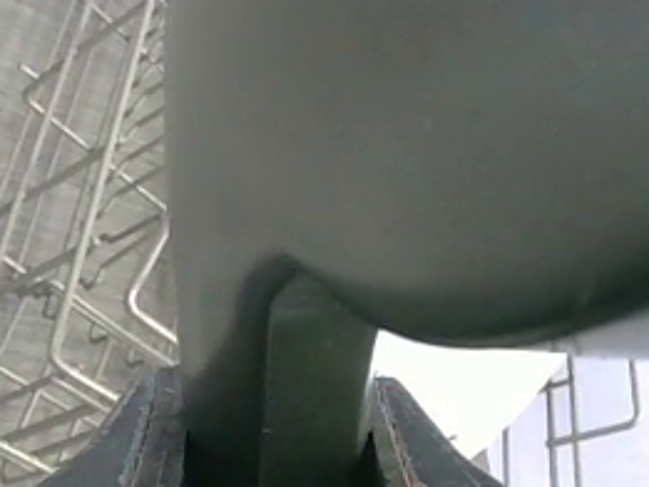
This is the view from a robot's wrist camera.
When point <630, 167> and point <227, 478> are compared by distance to the camera, the closer is point <630, 167>.
The camera sees point <28, 113> at a depth of 62.8 cm.
Along the camera's viewing axis, point <590, 247> is 7.5 cm out.
Seen from the camera, point <279, 6> lies at a depth of 9.0 cm.
